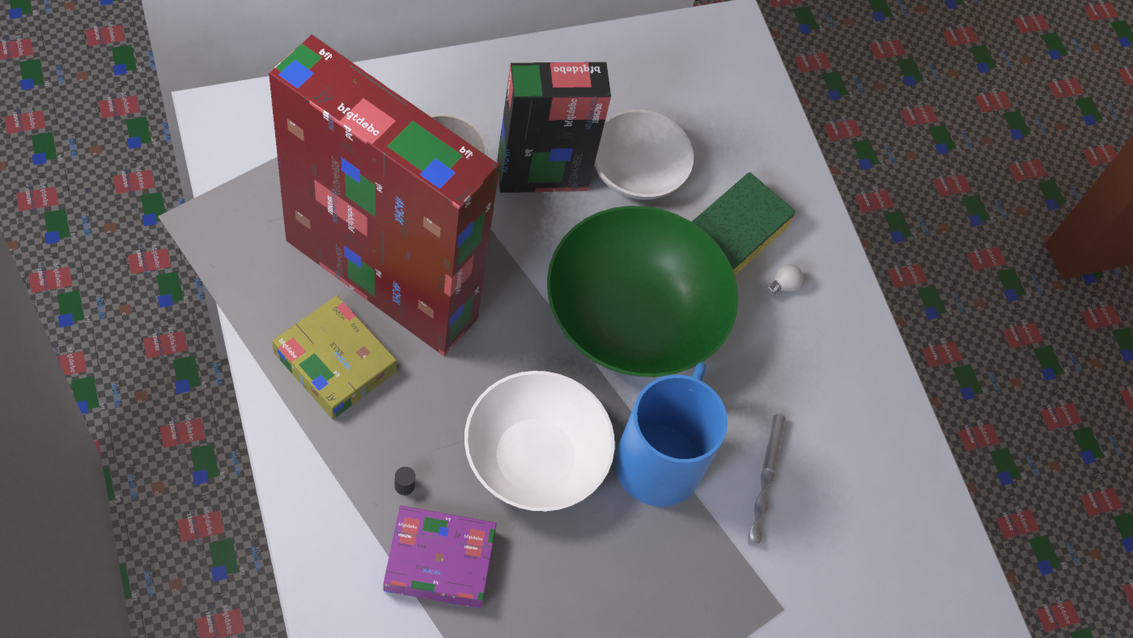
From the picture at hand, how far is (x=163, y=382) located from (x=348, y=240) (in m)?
1.065

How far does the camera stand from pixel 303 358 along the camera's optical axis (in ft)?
4.259

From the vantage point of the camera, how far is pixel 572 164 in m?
1.402

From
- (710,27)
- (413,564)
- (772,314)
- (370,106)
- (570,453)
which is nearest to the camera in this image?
(370,106)

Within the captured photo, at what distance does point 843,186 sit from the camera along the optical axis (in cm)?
256.9

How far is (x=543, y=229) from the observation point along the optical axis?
4.665ft

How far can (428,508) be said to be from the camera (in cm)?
127.7

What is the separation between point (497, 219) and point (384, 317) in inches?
6.08

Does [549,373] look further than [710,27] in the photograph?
No

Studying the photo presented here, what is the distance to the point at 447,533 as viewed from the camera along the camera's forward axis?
4.076ft

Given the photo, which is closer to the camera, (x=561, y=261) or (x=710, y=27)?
(x=561, y=261)

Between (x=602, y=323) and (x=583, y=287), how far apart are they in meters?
0.039

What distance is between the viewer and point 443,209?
1130 mm

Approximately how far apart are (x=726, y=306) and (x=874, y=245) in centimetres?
122.7

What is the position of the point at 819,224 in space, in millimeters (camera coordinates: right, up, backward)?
(254, 95, -1463)

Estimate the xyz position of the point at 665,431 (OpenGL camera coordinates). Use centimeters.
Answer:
(9.1, -10.3, -133.3)

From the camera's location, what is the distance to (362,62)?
1.487m
